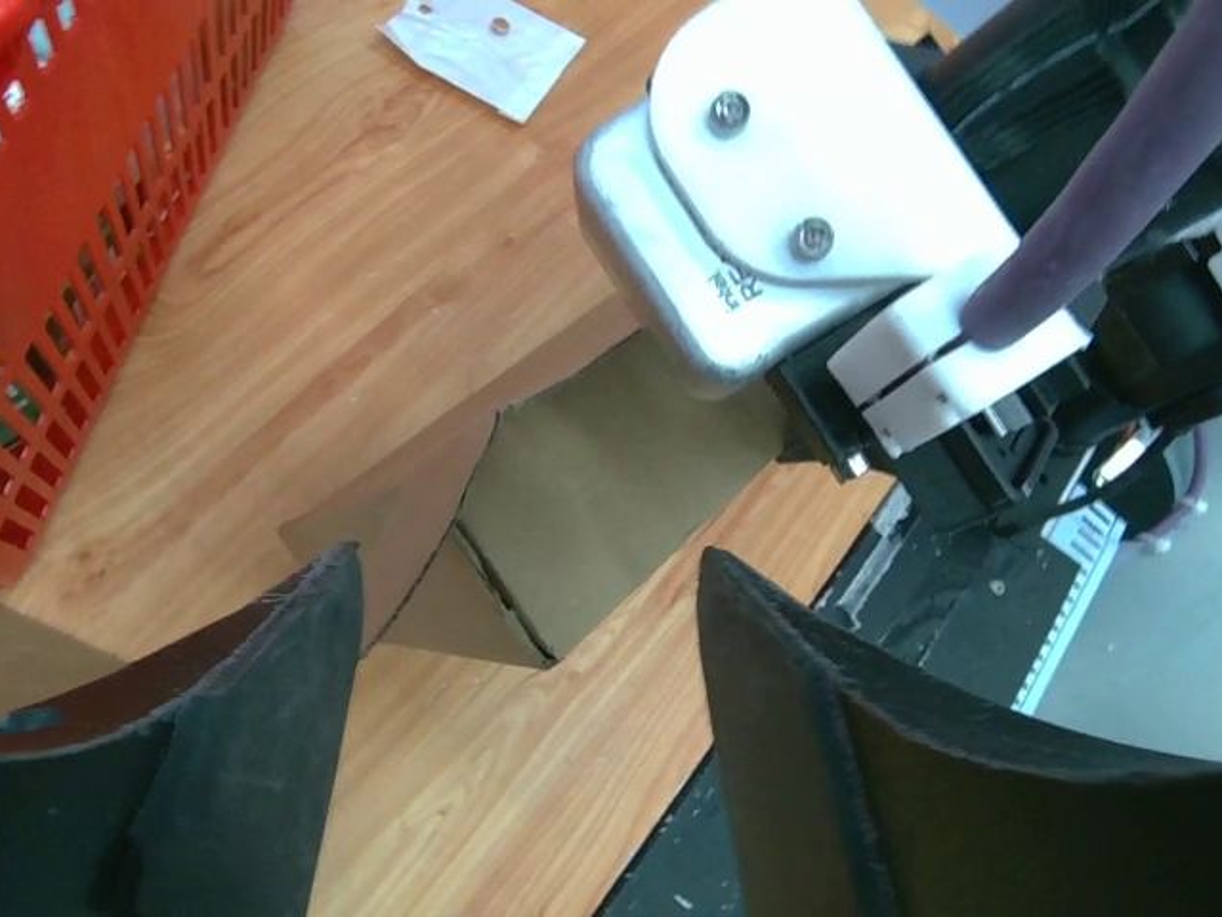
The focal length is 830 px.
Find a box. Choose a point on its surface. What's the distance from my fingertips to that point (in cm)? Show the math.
Where the fingertips would meet: at (528, 563), depth ≈ 14.9 cm
Box: at (569, 491), depth ≈ 22.4 cm
Forward = object depth − fingertip depth = 22.4 − 14.9 = 7.5 cm
Right of the fingertips ≈ 1.1 cm
Down from the fingertips ≈ -1.0 cm
Total distance = √(forward² + right² + down²) = √(7.5² + 1.1² + (-1.0)²) = 7.6 cm
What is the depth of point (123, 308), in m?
0.37
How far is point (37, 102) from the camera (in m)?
0.24
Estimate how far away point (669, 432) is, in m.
0.24
